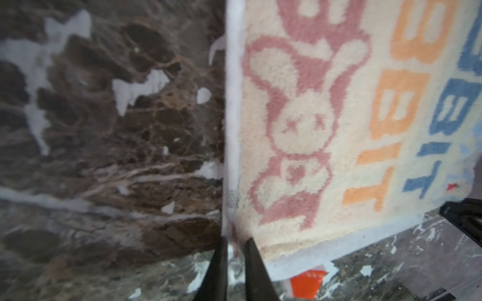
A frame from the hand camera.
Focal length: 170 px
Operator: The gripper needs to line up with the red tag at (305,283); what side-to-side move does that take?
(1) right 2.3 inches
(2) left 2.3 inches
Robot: (1) right 2.3 inches
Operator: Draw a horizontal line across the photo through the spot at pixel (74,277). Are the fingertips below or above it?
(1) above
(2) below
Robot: (1) above
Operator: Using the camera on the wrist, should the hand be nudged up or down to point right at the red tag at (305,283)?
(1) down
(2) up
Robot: (1) down
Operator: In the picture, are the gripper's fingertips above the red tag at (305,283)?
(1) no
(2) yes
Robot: (2) yes
